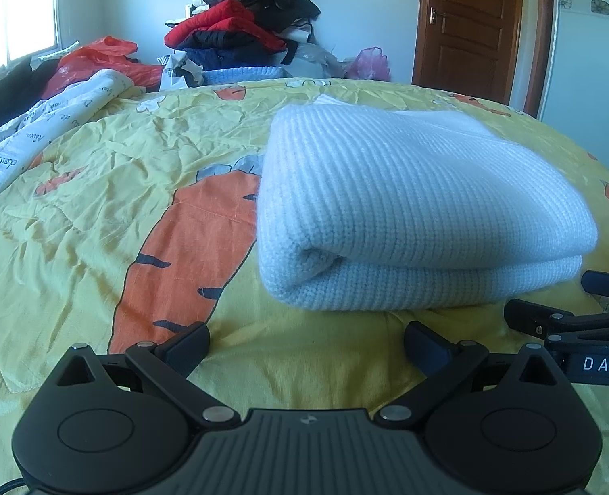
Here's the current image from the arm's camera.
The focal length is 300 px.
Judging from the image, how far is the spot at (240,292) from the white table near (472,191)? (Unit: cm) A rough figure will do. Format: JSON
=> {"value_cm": null}
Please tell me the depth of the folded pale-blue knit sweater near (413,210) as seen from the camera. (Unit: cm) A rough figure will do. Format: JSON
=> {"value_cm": 13}
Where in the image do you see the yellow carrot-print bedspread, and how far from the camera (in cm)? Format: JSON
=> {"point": [110, 186], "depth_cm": 25}
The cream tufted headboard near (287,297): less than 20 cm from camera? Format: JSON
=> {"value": null}
